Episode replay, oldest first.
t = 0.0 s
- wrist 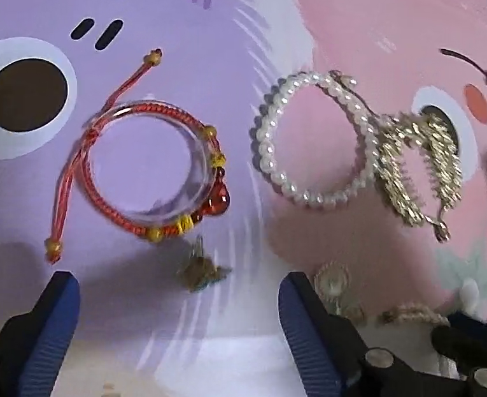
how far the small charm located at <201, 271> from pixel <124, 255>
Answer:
about 3.3 cm
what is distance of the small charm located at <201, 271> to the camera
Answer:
about 16.3 cm
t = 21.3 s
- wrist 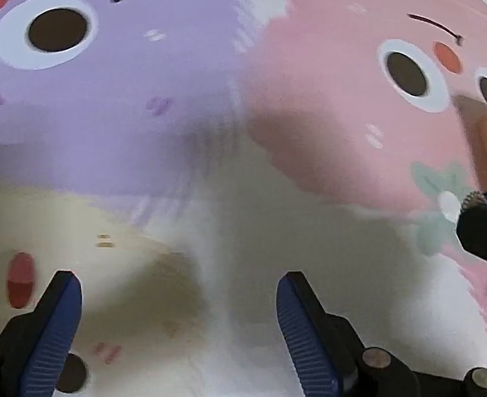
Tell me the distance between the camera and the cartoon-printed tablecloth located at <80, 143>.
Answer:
about 18.2 cm
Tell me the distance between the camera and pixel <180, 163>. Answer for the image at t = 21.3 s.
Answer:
about 19.2 cm
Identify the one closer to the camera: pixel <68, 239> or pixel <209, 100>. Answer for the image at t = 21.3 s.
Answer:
pixel <68, 239>
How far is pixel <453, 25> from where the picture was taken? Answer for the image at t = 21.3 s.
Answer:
about 32.6 cm
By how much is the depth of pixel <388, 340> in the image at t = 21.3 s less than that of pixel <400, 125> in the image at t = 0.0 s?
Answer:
3.0 cm
